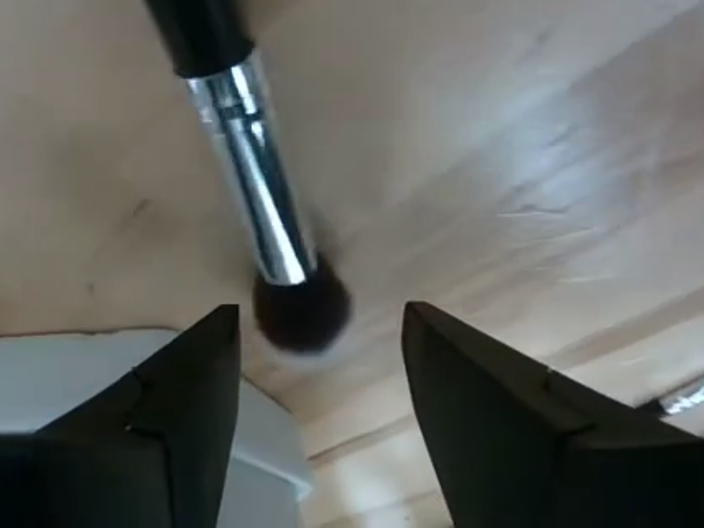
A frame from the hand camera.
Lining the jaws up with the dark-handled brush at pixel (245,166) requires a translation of 0.016 m to the left and 0.037 m up.
